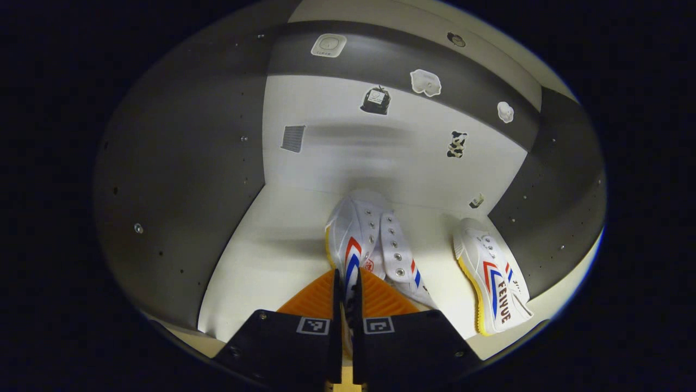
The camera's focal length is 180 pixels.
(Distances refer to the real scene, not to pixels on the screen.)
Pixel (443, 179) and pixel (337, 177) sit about 0.179 m from each other.
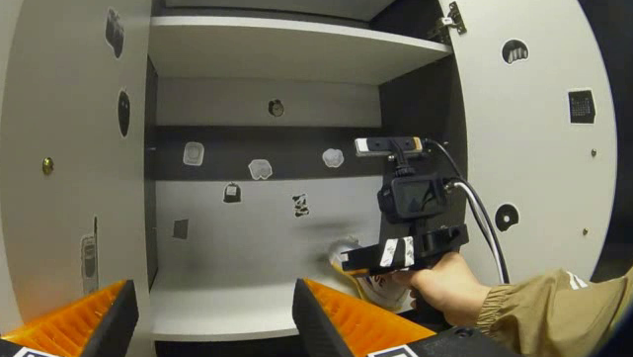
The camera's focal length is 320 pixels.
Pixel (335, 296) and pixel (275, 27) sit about 0.356 m from each other.
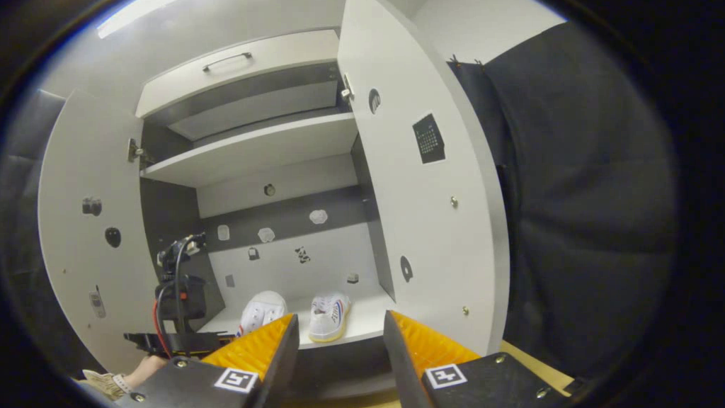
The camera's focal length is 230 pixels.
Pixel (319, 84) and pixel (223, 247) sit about 0.591 m from each other.
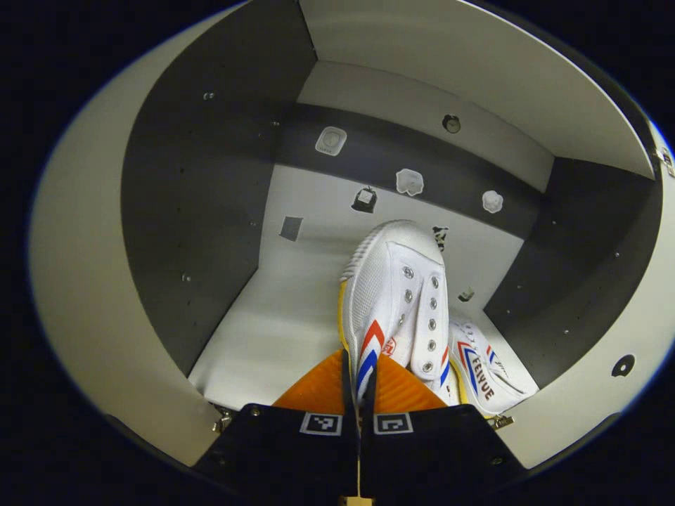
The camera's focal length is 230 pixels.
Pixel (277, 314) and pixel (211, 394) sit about 0.162 m from each other.
